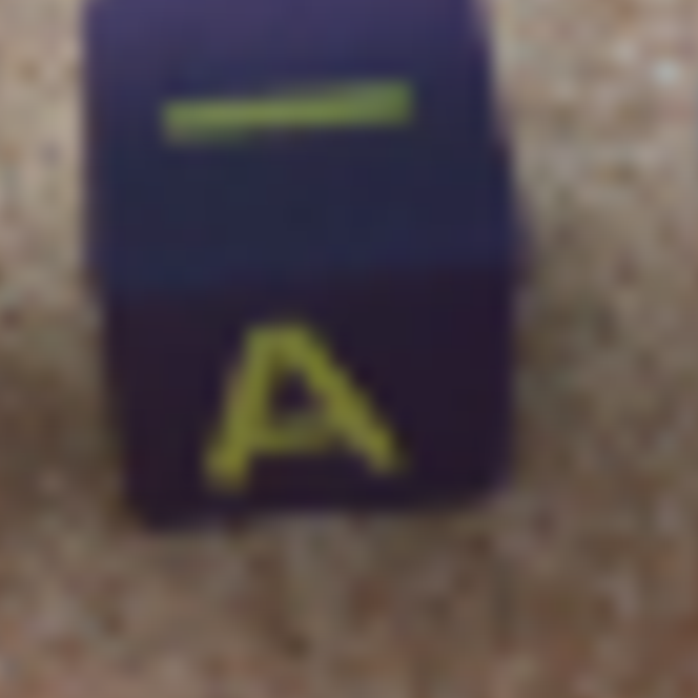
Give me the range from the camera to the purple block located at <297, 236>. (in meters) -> It's roughly 0.168m from the lens.
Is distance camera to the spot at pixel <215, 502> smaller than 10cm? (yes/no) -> no
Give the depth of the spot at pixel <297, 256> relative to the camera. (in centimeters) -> 16.7cm.
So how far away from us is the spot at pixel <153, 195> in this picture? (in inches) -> Roughly 6.7in from the viewpoint.
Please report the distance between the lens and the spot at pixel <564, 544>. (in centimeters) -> Depth: 19.3cm.
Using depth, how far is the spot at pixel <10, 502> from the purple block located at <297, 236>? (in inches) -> roughly 1.8in
